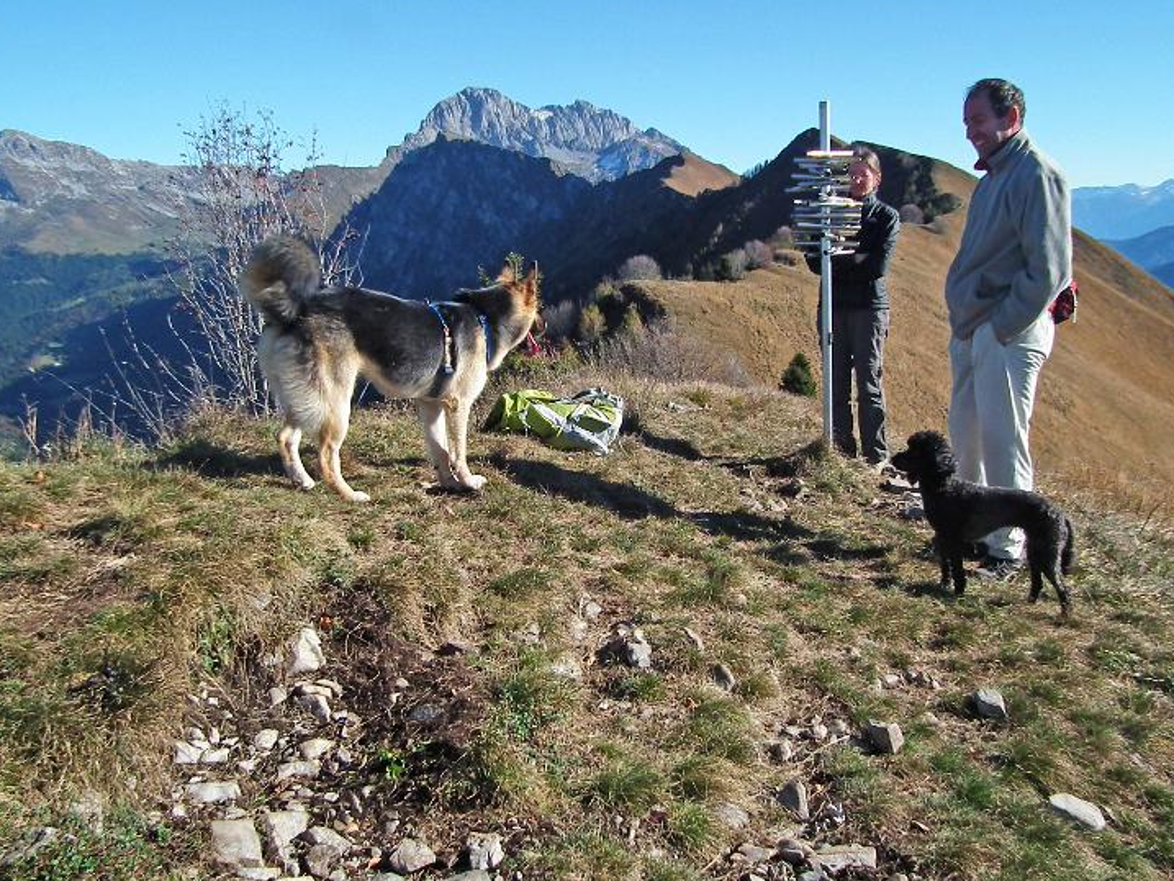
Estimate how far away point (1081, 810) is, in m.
4.133
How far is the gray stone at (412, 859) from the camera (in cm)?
321.9
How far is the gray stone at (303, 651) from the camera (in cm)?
418.8
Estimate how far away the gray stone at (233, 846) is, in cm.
312.7
